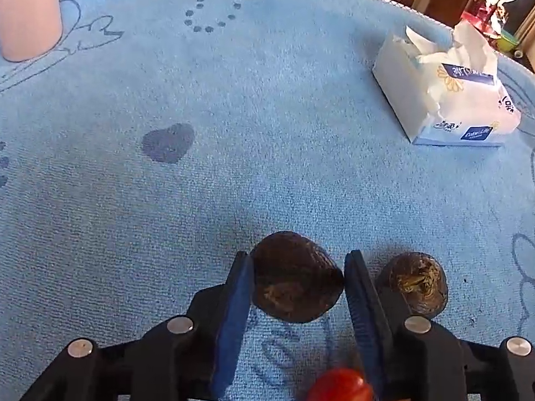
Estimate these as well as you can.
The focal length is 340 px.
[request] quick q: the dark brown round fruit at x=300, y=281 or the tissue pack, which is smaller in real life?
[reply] The dark brown round fruit
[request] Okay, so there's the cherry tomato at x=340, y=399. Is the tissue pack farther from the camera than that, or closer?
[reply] Farther
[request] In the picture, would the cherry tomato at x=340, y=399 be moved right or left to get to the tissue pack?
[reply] Right
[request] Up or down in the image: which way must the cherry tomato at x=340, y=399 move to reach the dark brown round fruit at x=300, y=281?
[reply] Up
